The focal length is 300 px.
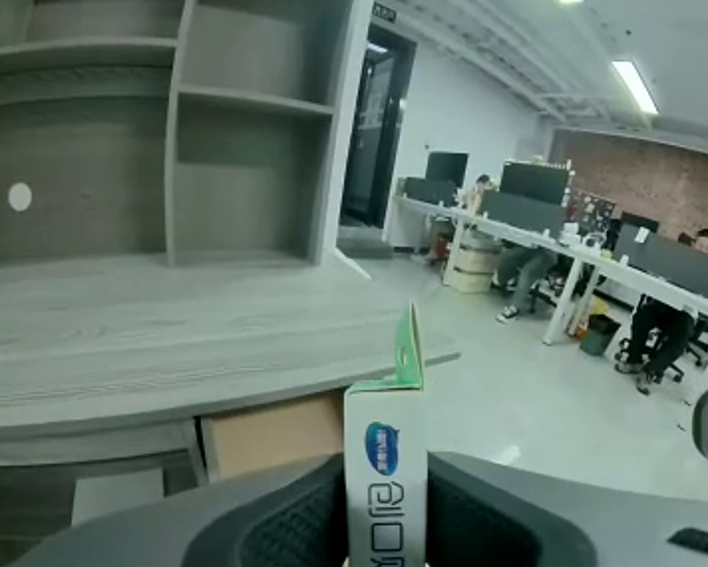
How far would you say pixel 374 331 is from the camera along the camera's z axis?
0.344m

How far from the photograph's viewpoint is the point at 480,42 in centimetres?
283.7

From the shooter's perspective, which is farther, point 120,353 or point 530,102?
point 530,102

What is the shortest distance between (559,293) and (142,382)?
3538 millimetres

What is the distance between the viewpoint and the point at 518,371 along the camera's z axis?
1.613 m

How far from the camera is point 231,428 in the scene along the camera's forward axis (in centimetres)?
31.6

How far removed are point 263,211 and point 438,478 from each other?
584mm

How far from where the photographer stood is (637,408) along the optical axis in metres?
1.312

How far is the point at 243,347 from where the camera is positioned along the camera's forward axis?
0.911 feet

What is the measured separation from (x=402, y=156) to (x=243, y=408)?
11.795 ft

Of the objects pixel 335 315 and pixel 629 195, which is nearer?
pixel 335 315

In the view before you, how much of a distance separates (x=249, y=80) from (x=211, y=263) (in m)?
0.333

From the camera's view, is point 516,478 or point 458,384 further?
point 458,384

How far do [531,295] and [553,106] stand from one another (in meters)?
3.266

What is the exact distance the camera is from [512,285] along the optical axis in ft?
9.825

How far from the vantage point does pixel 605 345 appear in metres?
1.878

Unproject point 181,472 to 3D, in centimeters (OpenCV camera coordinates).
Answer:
(-37.5, 39.5, 52.6)

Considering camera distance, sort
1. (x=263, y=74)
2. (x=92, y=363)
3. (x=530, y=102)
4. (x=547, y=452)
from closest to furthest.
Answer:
(x=92, y=363)
(x=263, y=74)
(x=547, y=452)
(x=530, y=102)

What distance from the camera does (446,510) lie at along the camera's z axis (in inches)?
3.02

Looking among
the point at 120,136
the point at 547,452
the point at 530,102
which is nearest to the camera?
the point at 120,136

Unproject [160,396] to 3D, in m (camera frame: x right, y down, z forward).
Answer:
(-0.147, 0.083, 0.197)

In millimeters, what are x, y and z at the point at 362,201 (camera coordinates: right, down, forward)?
(107, -1025, 3729)

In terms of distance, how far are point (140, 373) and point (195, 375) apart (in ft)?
0.159
